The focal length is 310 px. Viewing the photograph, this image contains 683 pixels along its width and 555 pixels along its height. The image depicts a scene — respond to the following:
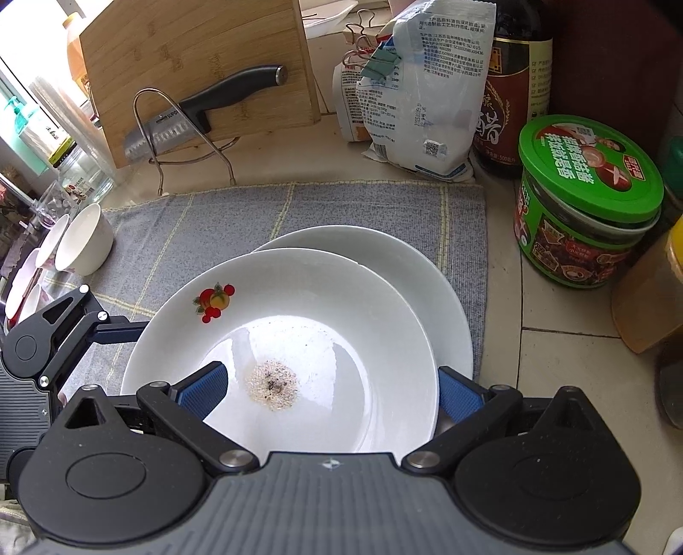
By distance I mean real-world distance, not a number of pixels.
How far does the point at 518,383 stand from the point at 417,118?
0.646ft

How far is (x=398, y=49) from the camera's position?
0.565 ft

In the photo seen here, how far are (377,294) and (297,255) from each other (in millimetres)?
48

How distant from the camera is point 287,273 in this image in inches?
6.51

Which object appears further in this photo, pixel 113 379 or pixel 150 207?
pixel 150 207

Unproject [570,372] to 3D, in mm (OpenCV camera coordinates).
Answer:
(148, 50, 150)

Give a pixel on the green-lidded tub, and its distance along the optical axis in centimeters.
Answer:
(589, 214), 11.9 centimeters

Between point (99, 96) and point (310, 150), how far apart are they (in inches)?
13.41

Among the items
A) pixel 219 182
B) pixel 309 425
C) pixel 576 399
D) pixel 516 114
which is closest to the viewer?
pixel 576 399

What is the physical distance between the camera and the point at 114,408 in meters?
0.068

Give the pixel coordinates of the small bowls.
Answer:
(83, 243)

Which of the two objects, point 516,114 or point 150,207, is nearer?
point 516,114

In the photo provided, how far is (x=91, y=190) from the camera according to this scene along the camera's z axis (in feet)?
1.535

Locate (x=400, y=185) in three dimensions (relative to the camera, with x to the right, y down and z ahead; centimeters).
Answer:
(5.9, -9.1, 25.5)

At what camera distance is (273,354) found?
16.2 centimetres

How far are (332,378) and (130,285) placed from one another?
291mm

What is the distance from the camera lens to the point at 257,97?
25.0 centimetres

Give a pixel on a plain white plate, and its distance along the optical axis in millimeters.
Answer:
(409, 273), 162 millimeters

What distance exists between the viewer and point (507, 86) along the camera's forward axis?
153mm

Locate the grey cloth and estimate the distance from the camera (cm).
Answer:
(238, 214), 30.6 cm

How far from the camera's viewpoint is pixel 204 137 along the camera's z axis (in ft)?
0.970
